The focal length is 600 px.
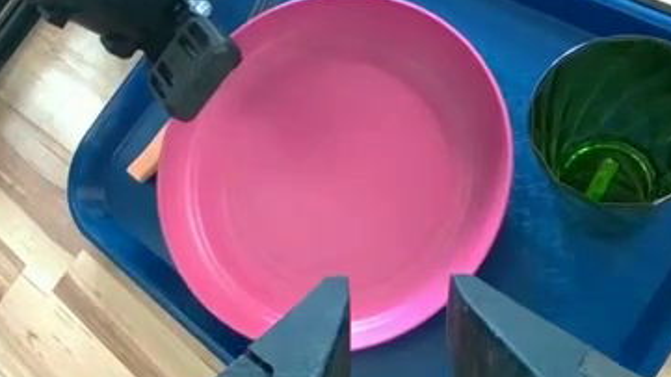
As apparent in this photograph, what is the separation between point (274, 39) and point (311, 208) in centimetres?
12.8

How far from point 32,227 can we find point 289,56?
28.3cm

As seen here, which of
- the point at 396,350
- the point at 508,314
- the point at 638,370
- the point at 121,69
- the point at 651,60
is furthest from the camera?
the point at 121,69

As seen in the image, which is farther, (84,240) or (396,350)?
(84,240)

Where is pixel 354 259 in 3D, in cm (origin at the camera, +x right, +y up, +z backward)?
(1.3, -4.9, -42.2)

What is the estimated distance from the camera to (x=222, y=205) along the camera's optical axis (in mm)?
450

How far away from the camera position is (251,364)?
0.070 meters

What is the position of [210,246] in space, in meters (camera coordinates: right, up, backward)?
(-0.089, -0.041, -0.434)

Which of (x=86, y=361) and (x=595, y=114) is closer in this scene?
(x=595, y=114)

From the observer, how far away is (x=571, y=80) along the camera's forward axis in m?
0.313

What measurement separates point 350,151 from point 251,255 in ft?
0.341

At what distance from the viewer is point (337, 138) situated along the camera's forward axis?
1.468ft

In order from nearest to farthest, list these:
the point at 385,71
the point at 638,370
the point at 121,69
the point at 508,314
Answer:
the point at 508,314 → the point at 638,370 → the point at 385,71 → the point at 121,69

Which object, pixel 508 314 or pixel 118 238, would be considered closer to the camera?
pixel 508 314

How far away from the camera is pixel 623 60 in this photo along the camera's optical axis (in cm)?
30.5

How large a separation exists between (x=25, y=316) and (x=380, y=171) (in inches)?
12.98

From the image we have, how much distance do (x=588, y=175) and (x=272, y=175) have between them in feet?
0.726

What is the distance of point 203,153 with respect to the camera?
0.453 meters

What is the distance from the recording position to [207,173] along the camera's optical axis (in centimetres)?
45.2

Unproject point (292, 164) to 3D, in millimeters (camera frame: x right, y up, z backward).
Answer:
(-32, 18, -452)

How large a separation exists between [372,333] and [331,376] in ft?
1.072

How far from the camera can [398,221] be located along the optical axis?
1.373ft

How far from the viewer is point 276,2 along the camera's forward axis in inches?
20.43
